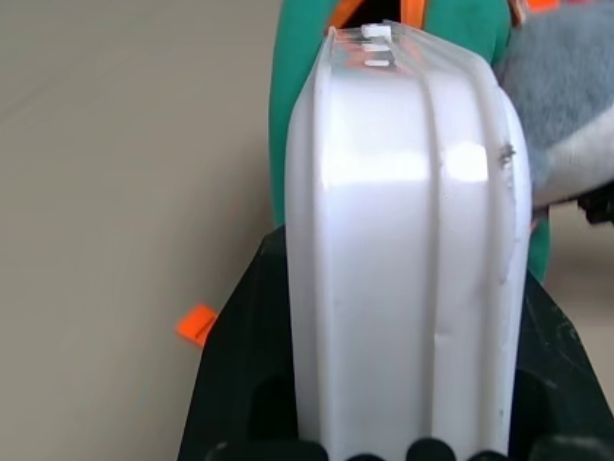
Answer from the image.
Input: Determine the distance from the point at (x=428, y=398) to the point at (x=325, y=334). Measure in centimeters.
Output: 1.6 cm
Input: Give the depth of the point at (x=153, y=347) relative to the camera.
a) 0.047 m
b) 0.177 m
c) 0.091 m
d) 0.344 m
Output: d
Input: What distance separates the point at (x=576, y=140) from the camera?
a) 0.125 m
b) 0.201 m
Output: b
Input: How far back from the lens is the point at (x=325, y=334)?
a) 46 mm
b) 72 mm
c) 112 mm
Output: b
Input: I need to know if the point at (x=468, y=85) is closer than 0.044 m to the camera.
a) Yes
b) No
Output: b
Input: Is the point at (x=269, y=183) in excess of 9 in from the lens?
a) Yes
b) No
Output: a
